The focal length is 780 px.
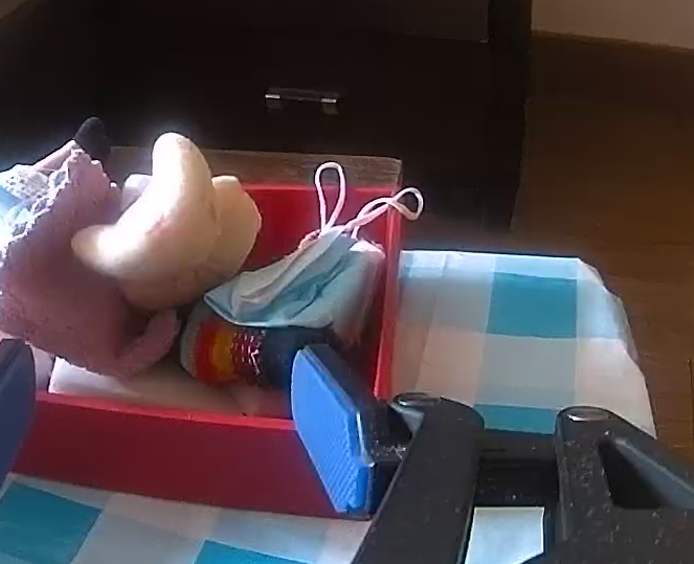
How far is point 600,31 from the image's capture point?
1173mm

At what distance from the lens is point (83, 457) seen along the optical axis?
14.15 inches

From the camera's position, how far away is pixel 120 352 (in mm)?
374

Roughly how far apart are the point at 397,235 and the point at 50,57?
620 millimetres

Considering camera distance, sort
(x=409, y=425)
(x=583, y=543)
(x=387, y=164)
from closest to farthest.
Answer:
(x=583, y=543) < (x=409, y=425) < (x=387, y=164)

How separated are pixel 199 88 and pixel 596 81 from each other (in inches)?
25.85

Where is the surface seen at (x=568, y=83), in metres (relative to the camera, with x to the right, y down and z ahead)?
(0.374, -0.309, 1.217)

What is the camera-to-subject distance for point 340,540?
0.358 m

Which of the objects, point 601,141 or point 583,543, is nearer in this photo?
point 583,543

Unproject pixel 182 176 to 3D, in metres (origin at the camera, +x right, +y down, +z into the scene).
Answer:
(-0.073, -0.047, 0.339)

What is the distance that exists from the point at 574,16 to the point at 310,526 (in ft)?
3.392

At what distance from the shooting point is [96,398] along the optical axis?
14.22 inches

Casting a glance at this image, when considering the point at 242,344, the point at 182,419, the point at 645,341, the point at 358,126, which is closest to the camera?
the point at 182,419

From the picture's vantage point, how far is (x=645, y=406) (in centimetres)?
40.9

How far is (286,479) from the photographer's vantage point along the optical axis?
1.145 feet

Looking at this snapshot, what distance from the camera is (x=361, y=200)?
0.463 m

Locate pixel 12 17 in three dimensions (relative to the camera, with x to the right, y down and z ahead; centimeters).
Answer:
(-36.6, -29.3, 77.1)

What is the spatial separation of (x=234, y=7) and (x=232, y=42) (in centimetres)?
4.8

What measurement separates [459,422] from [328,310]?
0.905 ft

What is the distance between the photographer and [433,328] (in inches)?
18.40

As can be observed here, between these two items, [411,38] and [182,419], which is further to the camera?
[411,38]

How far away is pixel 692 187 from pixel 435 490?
1.099m

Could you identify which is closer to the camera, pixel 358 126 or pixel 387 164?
pixel 387 164
